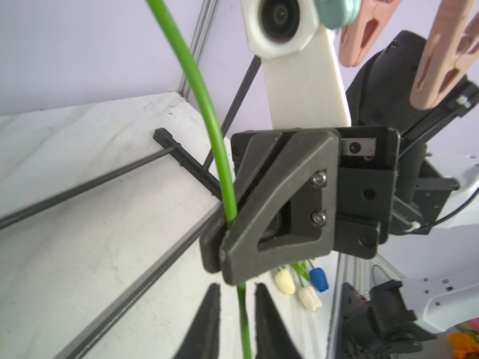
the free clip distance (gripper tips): 17.0 centimetres
